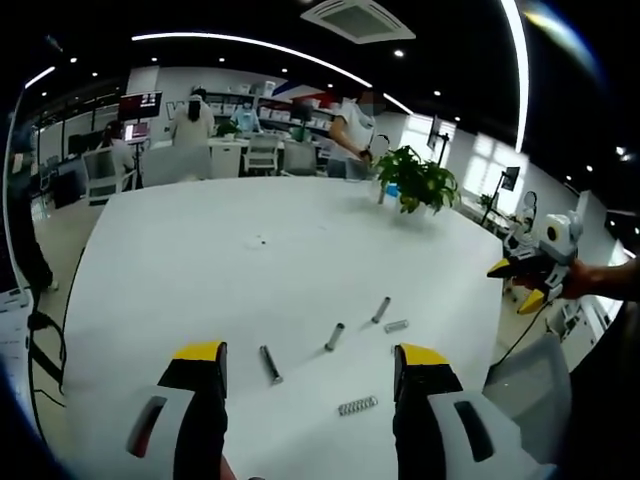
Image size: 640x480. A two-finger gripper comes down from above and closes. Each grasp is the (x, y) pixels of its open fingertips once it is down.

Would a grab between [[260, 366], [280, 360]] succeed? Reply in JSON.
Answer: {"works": true}

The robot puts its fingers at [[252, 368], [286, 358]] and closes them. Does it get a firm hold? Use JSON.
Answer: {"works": true}

